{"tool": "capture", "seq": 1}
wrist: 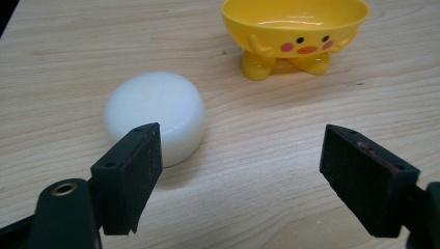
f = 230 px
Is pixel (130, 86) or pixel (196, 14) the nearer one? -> pixel (130, 86)
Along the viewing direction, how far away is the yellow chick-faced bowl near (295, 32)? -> roughly 16.6 cm
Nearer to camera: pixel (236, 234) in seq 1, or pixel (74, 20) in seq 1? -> pixel (236, 234) in seq 1
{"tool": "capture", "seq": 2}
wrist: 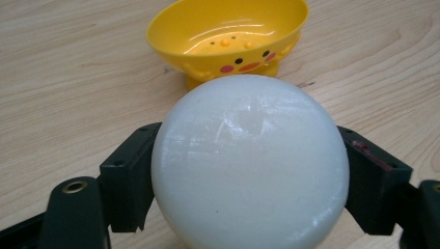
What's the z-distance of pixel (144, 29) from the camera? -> roughly 24.4 cm
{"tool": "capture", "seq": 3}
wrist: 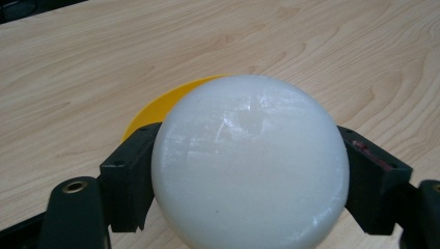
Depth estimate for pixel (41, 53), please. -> roughly 27.5 cm
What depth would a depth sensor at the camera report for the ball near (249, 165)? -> roughly 6.8 cm
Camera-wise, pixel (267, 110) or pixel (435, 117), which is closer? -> pixel (267, 110)
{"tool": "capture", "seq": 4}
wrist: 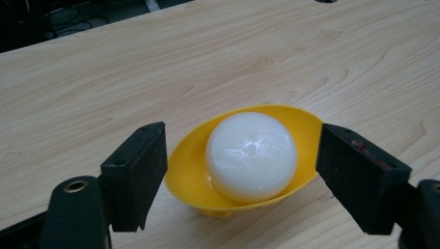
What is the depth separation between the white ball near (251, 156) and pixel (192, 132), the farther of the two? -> roughly 2.3 cm
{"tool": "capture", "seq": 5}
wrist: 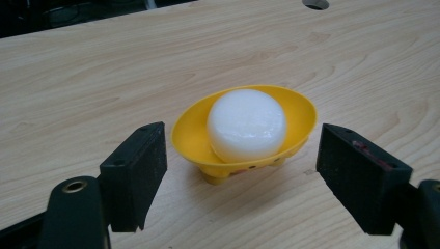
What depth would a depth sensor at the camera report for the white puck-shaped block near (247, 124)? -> roughly 17.6 cm
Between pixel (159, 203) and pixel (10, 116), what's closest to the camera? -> pixel (159, 203)
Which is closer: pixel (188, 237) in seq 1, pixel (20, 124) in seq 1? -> pixel (188, 237) in seq 1
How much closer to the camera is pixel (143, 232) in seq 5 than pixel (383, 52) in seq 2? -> 4.4 cm
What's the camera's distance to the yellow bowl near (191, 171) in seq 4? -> roughly 17.6 cm
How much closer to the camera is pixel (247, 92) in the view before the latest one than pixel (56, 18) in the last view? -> 113.3 cm
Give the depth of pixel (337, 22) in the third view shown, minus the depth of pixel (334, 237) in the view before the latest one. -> 13.6 cm
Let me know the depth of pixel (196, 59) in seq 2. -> roughly 15.0 cm
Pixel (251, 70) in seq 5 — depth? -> roughly 30.6 cm
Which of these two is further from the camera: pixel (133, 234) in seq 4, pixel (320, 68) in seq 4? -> pixel (320, 68) in seq 4
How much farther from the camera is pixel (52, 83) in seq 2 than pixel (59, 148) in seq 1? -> 4.2 cm
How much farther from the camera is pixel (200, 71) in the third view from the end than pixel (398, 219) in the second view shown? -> 19.8 cm
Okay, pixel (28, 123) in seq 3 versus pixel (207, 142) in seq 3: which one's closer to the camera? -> pixel (207, 142) in seq 3
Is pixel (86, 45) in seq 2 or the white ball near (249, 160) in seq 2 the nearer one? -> the white ball near (249, 160) in seq 2
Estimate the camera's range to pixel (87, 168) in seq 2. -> roughly 16.6 cm
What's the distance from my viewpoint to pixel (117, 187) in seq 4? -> roughly 6.7 cm
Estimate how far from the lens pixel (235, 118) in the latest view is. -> roughly 17.9 cm
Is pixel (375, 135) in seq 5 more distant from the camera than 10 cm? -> yes
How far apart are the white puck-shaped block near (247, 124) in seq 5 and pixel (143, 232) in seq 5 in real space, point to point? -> roughly 12.5 cm
